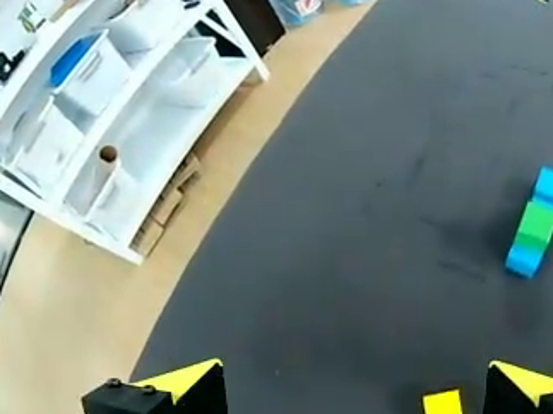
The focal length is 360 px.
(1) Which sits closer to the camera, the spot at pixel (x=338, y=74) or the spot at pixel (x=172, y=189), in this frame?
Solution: The spot at pixel (x=338, y=74) is nearer the lens.
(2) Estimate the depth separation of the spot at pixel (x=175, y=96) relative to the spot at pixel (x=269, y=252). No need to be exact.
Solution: Estimated 125 cm.
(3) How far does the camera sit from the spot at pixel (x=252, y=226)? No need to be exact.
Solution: It's 45 cm away.
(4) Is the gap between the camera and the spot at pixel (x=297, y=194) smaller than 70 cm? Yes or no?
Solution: yes
